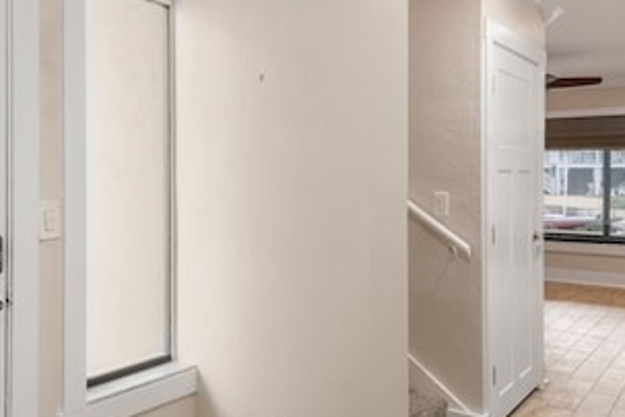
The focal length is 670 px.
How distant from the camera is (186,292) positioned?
2658mm

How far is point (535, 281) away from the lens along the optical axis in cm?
417

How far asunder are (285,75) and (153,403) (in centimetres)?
130

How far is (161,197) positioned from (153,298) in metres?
0.41

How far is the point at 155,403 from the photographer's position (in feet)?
8.10

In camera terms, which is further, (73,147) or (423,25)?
(423,25)

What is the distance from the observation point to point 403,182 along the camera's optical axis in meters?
2.42

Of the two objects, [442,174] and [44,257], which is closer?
[44,257]

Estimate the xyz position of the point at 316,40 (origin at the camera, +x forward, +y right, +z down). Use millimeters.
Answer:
(2311, 7, -573)

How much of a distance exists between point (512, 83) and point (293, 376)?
2.14m

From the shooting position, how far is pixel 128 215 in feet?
8.31

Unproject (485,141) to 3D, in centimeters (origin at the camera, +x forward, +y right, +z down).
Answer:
(336, 82, -32)

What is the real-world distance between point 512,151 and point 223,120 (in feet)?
6.13

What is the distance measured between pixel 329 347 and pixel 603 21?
12.4ft

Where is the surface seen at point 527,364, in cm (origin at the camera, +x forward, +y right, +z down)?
(407, 122, 90)

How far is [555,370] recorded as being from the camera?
15.5 ft

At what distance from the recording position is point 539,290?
13.9 ft

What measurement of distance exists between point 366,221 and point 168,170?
881mm

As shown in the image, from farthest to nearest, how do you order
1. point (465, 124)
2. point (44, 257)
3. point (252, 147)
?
1. point (465, 124)
2. point (252, 147)
3. point (44, 257)

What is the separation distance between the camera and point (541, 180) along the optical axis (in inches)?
168

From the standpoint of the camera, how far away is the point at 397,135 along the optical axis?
2.37 m

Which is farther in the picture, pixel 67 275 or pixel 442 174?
pixel 442 174

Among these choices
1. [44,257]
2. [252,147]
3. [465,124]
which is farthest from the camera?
[465,124]
